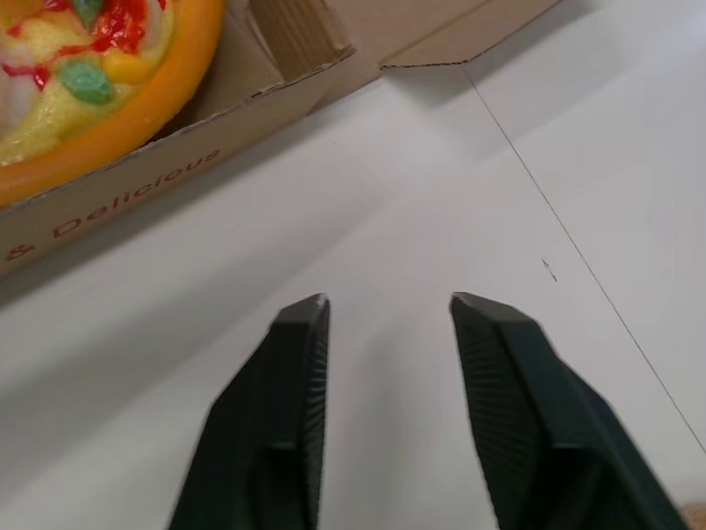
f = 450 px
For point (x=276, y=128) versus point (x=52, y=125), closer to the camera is point (x=52, y=125).
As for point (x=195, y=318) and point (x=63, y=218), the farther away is point (x=195, y=318).
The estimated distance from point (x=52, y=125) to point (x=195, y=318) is 6 cm.
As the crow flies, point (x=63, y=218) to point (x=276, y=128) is 7 cm.
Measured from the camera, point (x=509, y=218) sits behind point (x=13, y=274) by 8 cm.
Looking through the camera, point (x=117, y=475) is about 11 cm away.
